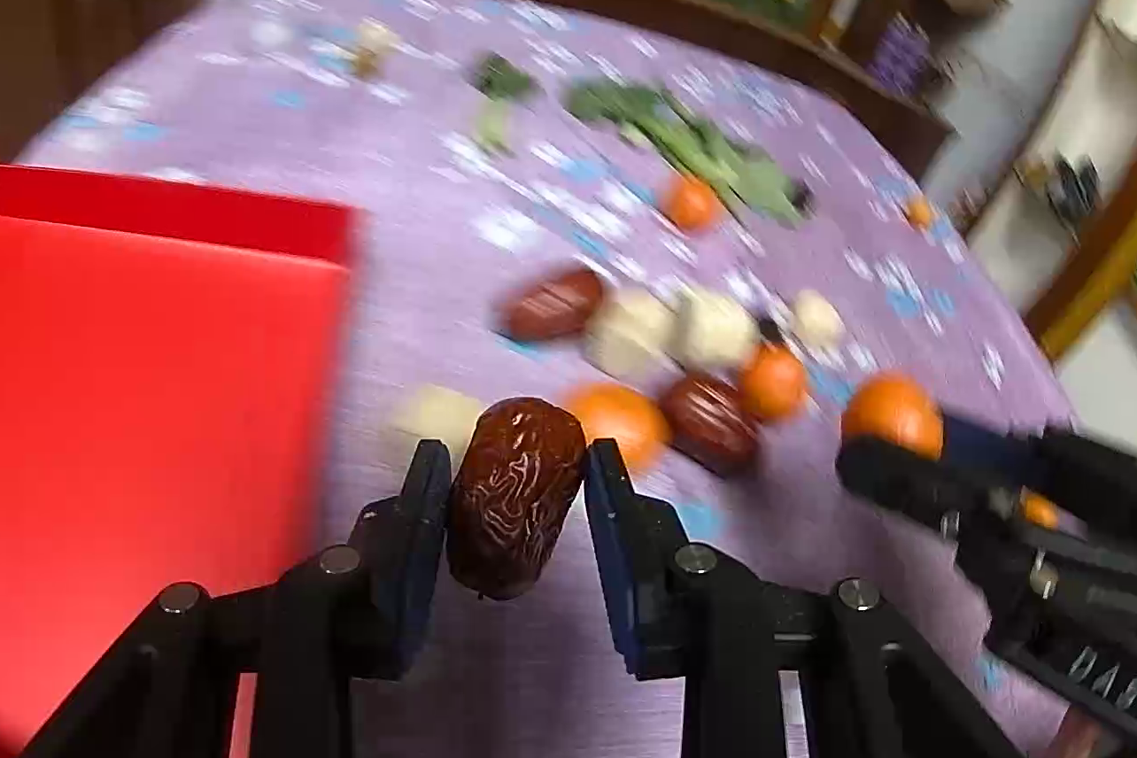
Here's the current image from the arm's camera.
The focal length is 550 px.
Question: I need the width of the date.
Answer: About 2.5cm

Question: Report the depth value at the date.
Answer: About 10.8cm

